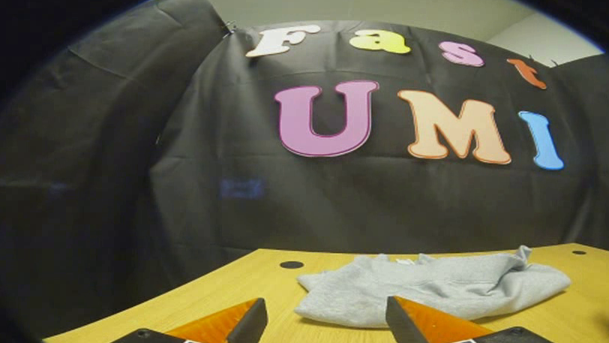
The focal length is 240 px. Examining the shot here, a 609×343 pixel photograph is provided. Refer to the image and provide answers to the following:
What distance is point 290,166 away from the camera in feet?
2.166

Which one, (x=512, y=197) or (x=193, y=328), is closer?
(x=193, y=328)

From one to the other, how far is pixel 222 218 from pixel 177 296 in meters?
0.397

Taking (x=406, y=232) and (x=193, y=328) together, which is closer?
(x=193, y=328)

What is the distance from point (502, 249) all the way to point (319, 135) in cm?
63.8

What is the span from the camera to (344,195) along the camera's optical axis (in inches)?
24.59

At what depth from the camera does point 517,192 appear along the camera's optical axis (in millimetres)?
478

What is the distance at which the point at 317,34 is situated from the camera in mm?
730

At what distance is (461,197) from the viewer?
55.7cm

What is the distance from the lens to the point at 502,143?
0.530m

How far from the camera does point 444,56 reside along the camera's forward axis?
65.0cm

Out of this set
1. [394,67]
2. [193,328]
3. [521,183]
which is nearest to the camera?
[193,328]

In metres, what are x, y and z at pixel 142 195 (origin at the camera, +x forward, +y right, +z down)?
(0.633, -0.514, 0.058)

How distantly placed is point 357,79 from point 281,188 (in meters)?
0.428

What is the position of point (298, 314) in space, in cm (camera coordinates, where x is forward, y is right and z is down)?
(23.1, -1.1, 18.5)

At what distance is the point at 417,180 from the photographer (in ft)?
1.936

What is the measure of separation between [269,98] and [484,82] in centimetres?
71.3

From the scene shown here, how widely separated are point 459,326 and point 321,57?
81.0cm

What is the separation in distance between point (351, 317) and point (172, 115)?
83.7 centimetres

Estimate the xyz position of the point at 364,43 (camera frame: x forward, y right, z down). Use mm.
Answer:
(694, 181, -504)

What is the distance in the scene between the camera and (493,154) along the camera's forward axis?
21.03 inches

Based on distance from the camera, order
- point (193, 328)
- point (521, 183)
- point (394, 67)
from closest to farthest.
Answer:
point (193, 328) < point (521, 183) < point (394, 67)
